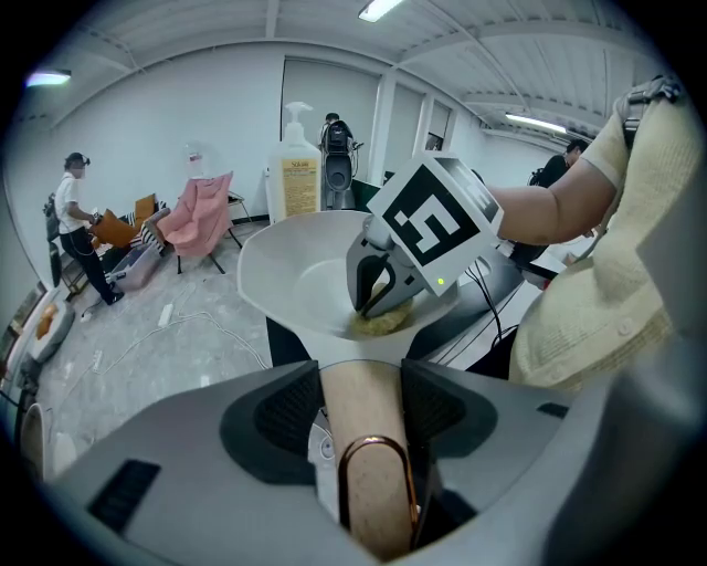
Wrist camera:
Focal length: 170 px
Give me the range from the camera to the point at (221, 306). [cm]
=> 112.0 centimeters
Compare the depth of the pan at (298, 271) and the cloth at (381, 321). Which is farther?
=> the pan
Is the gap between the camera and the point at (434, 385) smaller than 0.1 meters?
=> yes
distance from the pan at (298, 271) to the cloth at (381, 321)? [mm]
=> 186 millimeters
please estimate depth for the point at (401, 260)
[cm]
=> 16.2 centimeters
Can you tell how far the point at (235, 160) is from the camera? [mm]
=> 1768 millimeters
